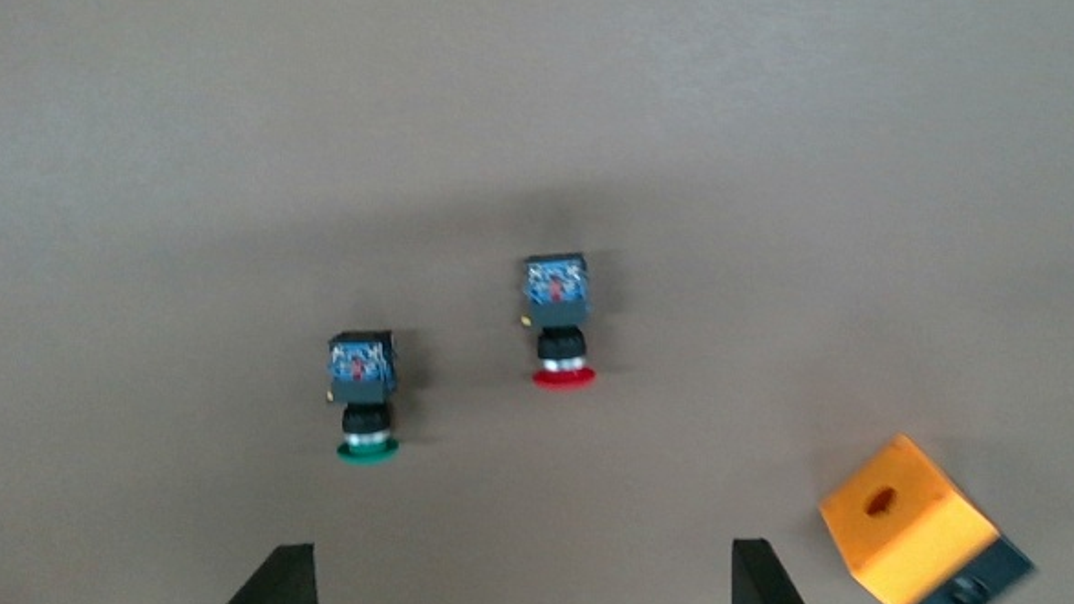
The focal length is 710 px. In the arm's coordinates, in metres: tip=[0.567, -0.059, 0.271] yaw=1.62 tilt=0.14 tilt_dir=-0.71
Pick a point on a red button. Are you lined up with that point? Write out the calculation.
Red button: at (557, 323)
Where the gripper would land: (593, 295)
Gap right in the image ~ -0.020 m
Gap up in the image ~ -0.010 m
Image right, in the arm's axes = (cos(yaw), sin(yaw)) = (cos(1.62), sin(1.62)) = (-0.049, 0.999)
Image up, in the arm's axes = (-sin(yaw), cos(yaw)) = (-0.999, -0.049)
Move = gap right * image right + gap up * image up = -0.020 * (-0.049, 0.999) + (-0.010) * (-0.999, -0.049) = (0.011, -0.019) m
Goal = tip + move = (0.567, -0.059) + (0.011, -0.019) = (0.578, -0.078) m
Length of the move = sqrt(0.011**2 + (-0.019)**2) = 0.022 m
Lined up (within 0.02 m)? 0.022 >= 0.02, so no
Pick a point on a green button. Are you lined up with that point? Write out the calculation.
Green button: at (359, 396)
Where the gripper would land: (593, 295)
Gap right in the image ~ -0.141 m
Gap up in the image ~ -0.057 m
Image right, in the arm's axes = (cos(yaw), sin(yaw)) = (cos(1.62), sin(1.62)) = (-0.049, 0.999)
Image up, in the arm's axes = (-sin(yaw), cos(yaw)) = (-0.999, -0.049)
Move = gap right * image right + gap up * image up = -0.141 * (-0.049, 0.999) + (-0.057) * (-0.999, -0.049) = (0.064, -0.138) m
Goal = tip + move = (0.567, -0.059) + (0.064, -0.138) = (0.631, -0.197) m
Length of the move = sqrt(0.064**2 + (-0.138)**2) = 0.152 m
Lined up (within 0.02 m)? 0.152 >= 0.02, so no
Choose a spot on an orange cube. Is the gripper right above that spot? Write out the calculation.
Orange cube: at (906, 520)
Where the gripper would land: (593, 295)
Gap right in the image ~ 0.173 m
Gap up in the image ~ -0.111 m
Image right, in the arm's axes = (cos(yaw), sin(yaw)) = (cos(1.62), sin(1.62)) = (-0.049, 0.999)
Image up, in the arm's axes = (-sin(yaw), cos(yaw)) = (-0.999, -0.049)
Move = gap right * image right + gap up * image up = 0.173 * (-0.049, 0.999) + (-0.111) * (-0.999, -0.049) = (0.102, 0.178) m
Goal = tip + move = (0.567, -0.059) + (0.102, 0.178) = (0.669, 0.119) m
Length of the move = sqrt(0.102**2 + 0.178**2) = 0.205 m
Lined up (within 0.02 m)? 0.205 >= 0.02, so no
